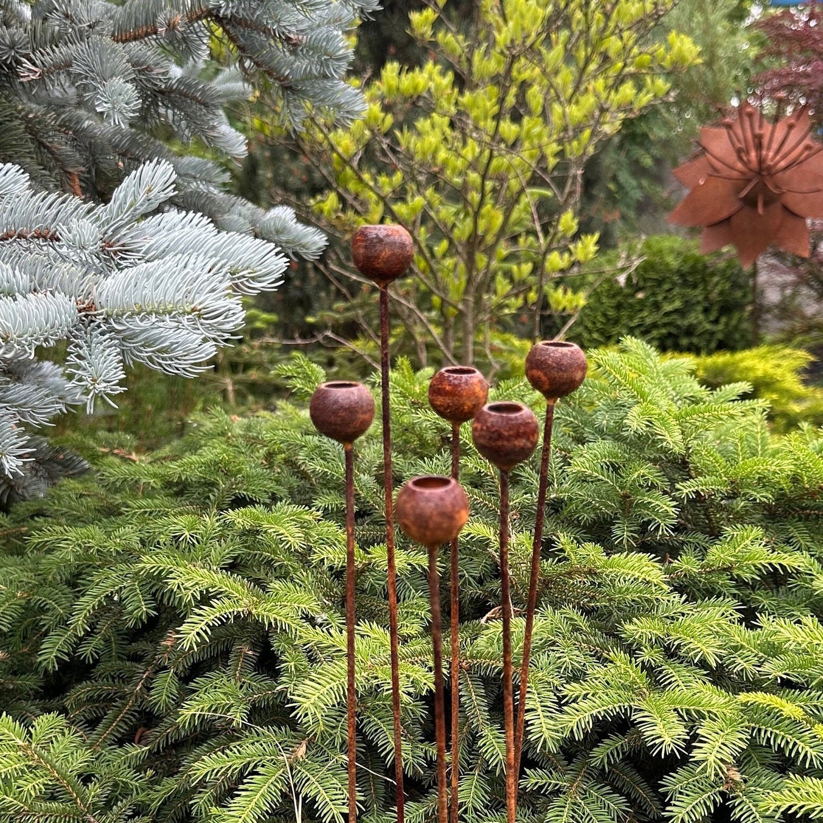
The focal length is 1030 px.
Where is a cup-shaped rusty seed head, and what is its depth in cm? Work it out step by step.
Location: (431, 510)
Edge pixels: (394, 510), (467, 508)
Size in pixels = sqrt((467 - 394)^2 + (510 - 508)^2) = 73 px
Real size: about 5.2 cm
Distance from the camera = focal length * real size / size in pixels = 1030 * 5.2 / 73 = 73.4 cm
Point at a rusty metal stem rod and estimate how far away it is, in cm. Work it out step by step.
Location: (534, 584)
Edge pixels: (514, 771), (551, 399)
Size in pixels = sqrt((551 - 514)^2 + (771 - 399)^2) = 374 px
Real size: about 30.7 cm
Distance from the camera = focal length * real size / size in pixels = 1030 * 30.7 / 374 = 84.5 cm
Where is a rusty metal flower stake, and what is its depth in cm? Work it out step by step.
Location: (554, 386)
Edge pixels: (518, 771), (557, 340)
Size in pixels = sqrt((557 - 518)^2 + (771 - 340)^2) = 433 px
Real size: about 34.9 cm
Distance from the camera = focal length * real size / size in pixels = 1030 * 34.9 / 433 = 83.0 cm
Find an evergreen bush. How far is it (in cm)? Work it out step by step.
Location: (670, 299)
Edge pixels: (582, 308), (750, 298)
Size in pixels = sqrt((750 - 582)^2 + (308 - 298)^2) = 168 px
Real size: about 55.7 cm
Distance from the camera = focal length * real size / size in pixels = 1030 * 55.7 / 168 = 341.5 cm
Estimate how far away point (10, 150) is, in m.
1.407
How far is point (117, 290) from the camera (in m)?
1.035
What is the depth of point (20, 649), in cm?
119.6
